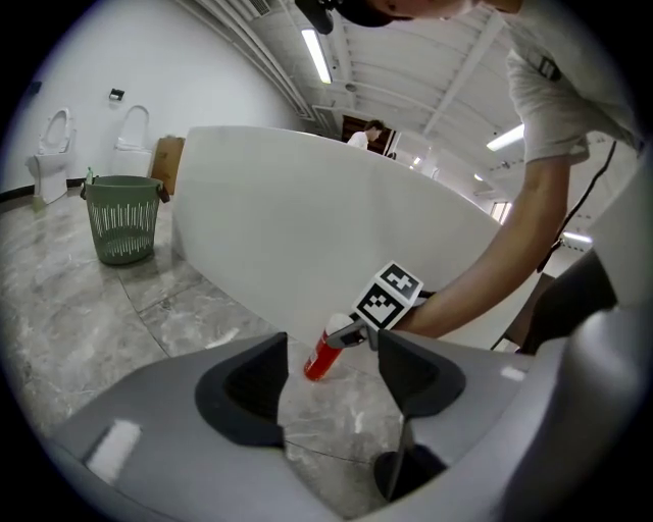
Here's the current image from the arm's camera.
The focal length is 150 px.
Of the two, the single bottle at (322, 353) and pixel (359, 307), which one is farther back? The single bottle at (322, 353) is further.
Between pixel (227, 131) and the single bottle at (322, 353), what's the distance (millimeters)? It comes to 686 mm.
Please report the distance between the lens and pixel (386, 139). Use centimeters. I'd estimate 323.2 cm.
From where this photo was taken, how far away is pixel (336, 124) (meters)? Around 3.544 m.
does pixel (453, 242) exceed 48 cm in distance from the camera No.
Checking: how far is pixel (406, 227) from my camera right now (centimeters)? Around 29.9 cm.
